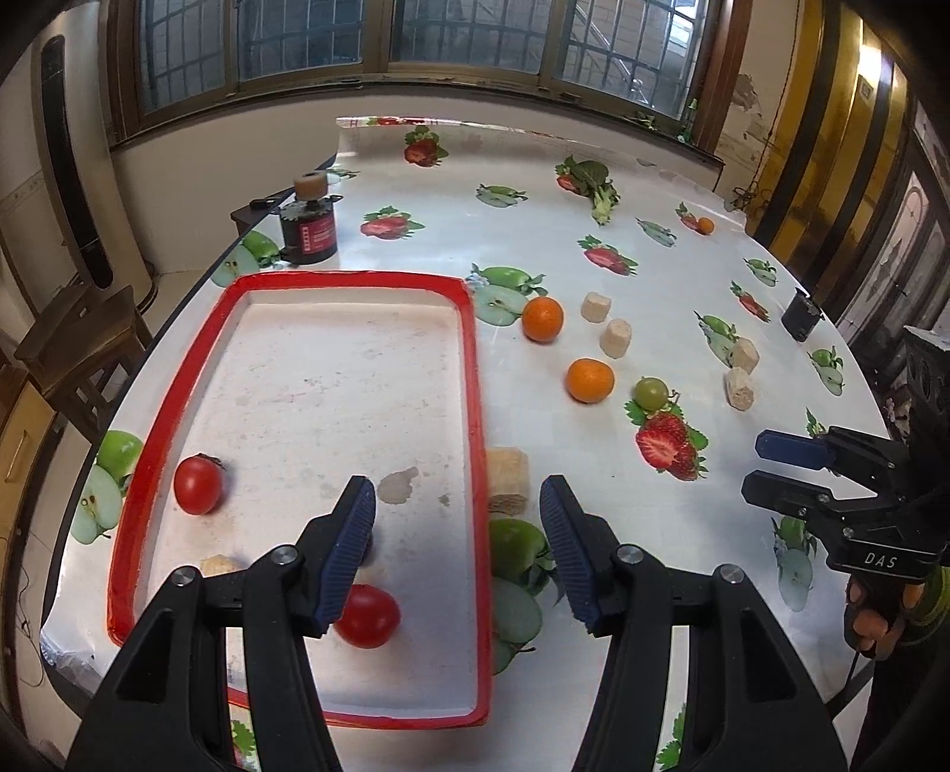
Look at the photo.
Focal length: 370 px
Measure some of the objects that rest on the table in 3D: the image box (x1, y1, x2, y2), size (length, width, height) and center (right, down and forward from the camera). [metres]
orange fruit: [565, 358, 615, 403]; [0.035, 0.023, 0.028]; [0.082, 0.000, 0.258] m

